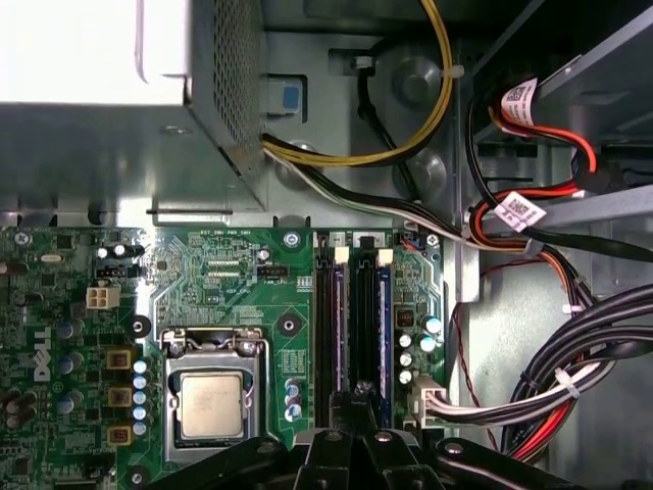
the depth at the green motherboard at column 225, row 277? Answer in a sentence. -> It's roughly 20.6 cm from the lens.
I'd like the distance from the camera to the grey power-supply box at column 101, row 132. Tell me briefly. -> 7.9 cm, roughly.
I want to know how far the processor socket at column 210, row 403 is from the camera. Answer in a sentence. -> The processor socket at column 210, row 403 sits about 19.8 cm away.
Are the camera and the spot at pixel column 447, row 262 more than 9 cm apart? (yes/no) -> yes
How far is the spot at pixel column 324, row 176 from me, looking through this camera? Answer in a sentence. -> The spot at pixel column 324, row 176 sits about 21.6 cm away.
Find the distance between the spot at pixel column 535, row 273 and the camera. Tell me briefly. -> 23.3 cm or so.
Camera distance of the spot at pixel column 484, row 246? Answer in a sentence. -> I'd estimate 19.6 cm.
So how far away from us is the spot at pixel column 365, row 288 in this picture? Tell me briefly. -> 19.8 cm or so.
